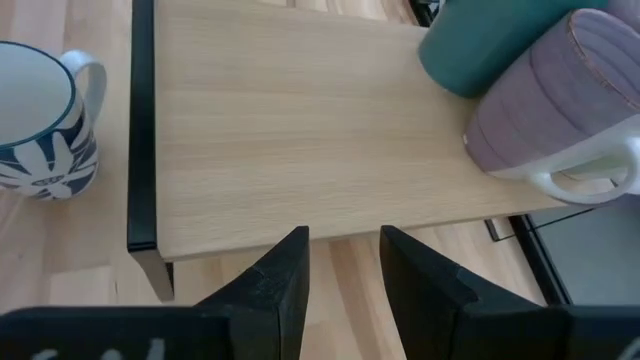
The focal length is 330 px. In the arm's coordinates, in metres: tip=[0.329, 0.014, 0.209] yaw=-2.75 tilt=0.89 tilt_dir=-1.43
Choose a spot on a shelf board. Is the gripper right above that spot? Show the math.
Shelf board: at (300, 130)
Spot straight below the gripper: (292, 283)
Error right in the picture ≈ 0.002 m
Error up in the picture ≈ 0.103 m
Picture right, in the arm's axes = (cos(yaw), sin(yaw)) = (cos(-2.75), sin(-2.75)) = (-0.924, -0.382)
Picture up, in the arm's axes = (-sin(yaw), cos(yaw)) = (0.382, -0.924)
Move = error right × picture right + error up × picture up = 0.002 × (-0.924, -0.382) + 0.103 × (0.382, -0.924) = (0.037, -0.096) m
New position = tip + move = (0.329, 0.014) + (0.037, -0.096) = (0.366, -0.082) m
Distance to move = √(0.037² + (-0.096)²) = 0.103 m
Lined up (within 0.02 m)? 0.103 ≥ 0.02, so no
